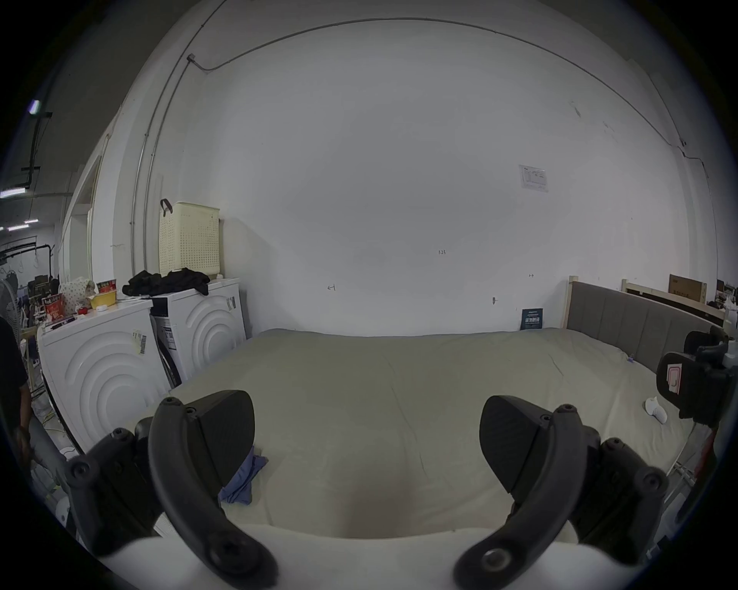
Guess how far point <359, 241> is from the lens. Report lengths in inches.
Approximately 47.5 inches.
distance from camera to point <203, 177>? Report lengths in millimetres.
Approximately 1234 millimetres.
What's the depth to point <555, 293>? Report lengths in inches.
Approximately 43.7 inches.
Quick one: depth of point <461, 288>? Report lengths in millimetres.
Approximately 1187 millimetres.
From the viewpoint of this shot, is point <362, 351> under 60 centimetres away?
Nope.
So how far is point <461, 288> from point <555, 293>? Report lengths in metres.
Approximately 0.718 metres.
